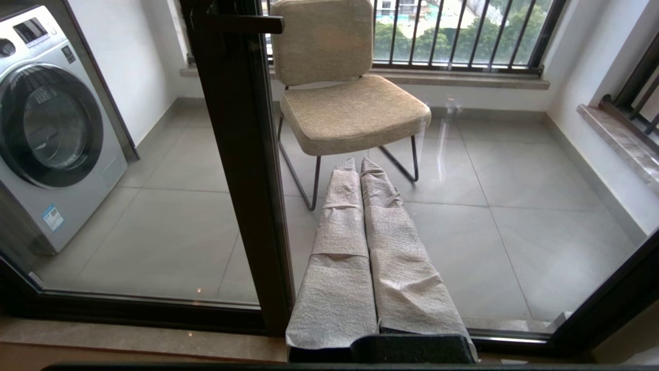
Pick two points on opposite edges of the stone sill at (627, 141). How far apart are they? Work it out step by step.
True size ≈ 12.5 cm
Endpoints: (616, 153), (635, 134)
Apparent size = √((635 − 616)² + (153 − 134)²) = 27 px
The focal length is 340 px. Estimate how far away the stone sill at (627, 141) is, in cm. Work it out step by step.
Depth = focal length × true size ÷ apparent size = 340 × 12.5 ÷ 27 = 157.4 cm
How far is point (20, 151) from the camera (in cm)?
112.4
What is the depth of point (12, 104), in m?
1.087
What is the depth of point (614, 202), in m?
1.525
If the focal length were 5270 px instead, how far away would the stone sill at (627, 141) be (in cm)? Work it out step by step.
Depth = focal length × true size ÷ apparent size = 5270 × 12.5 ÷ 27 = 2439.8 cm
